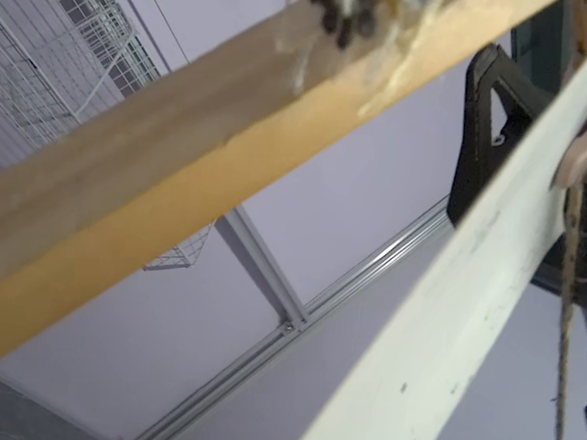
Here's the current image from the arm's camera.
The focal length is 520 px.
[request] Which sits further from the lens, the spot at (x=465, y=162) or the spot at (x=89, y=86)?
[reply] The spot at (x=89, y=86).
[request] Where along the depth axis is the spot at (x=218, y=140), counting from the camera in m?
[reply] Approx. 0.077 metres.
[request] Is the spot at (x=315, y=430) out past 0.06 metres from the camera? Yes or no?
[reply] Yes.
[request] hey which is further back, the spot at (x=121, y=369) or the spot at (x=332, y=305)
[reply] The spot at (x=332, y=305).
